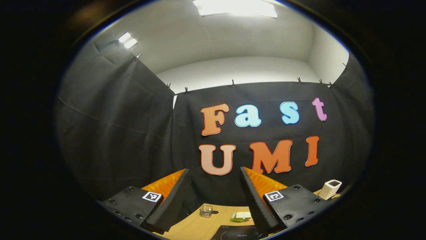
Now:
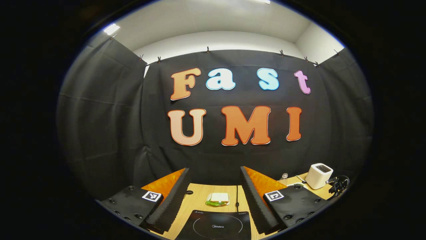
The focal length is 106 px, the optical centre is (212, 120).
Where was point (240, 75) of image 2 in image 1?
[265, 111]
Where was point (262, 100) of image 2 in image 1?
[284, 134]
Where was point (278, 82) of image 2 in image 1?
[298, 114]
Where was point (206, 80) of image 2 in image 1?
[234, 117]
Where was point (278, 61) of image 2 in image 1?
[297, 90]
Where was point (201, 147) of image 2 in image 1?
[229, 177]
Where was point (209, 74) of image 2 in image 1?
[237, 111]
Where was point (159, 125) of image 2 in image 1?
[189, 156]
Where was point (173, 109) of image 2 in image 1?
[204, 143]
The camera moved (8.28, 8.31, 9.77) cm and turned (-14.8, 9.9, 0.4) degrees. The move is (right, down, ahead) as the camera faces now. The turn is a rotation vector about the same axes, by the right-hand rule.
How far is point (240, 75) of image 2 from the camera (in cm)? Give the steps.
Match in image 1: (265, 111)
Lens distortion: too large to triangulate
Depth by eye ≈ 69.2 cm
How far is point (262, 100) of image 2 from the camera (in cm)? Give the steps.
Match in image 1: (284, 134)
Lens distortion: too large to triangulate
Depth by eye ≈ 65.4 cm
